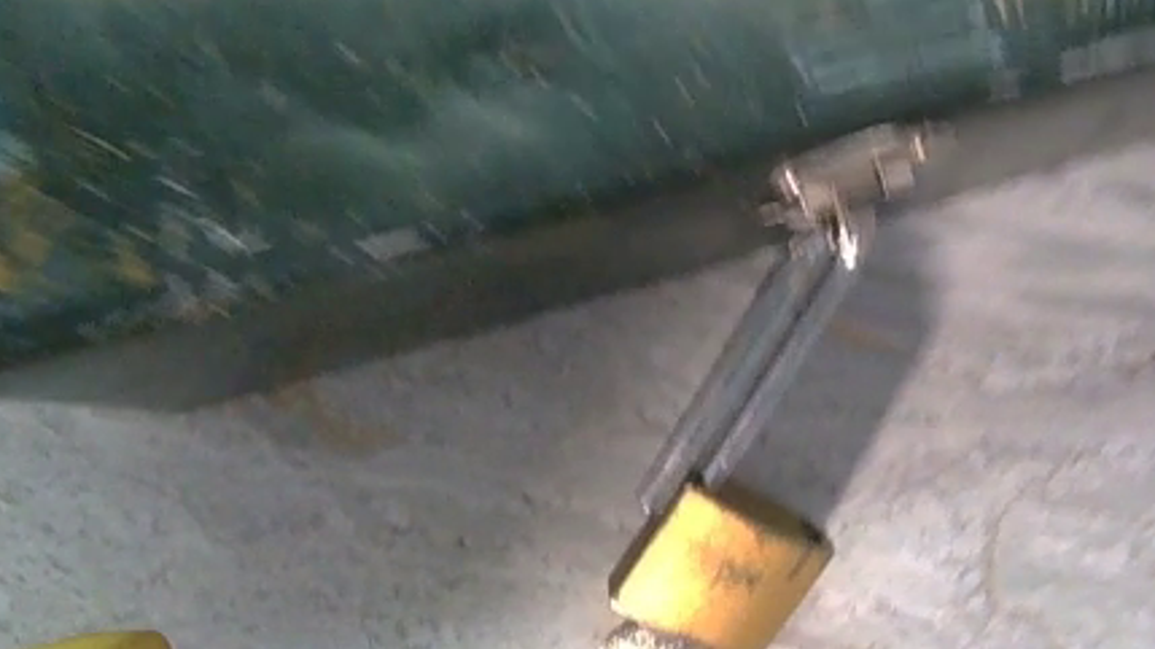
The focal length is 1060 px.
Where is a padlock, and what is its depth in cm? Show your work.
Position in the image: (717, 572)
Edge pixels: (644, 525), (789, 612)
Size in pixels = √((789 - 644)² + (612 - 525)²) = 169 px
Actual size ≈ 3.0 cm
Distance = focal length · actual size / size in pixels = 1060 · 3.0 / 169 = 18.8 cm
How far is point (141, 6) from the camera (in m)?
0.114
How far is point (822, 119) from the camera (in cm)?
11.8
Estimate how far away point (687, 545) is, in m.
0.173
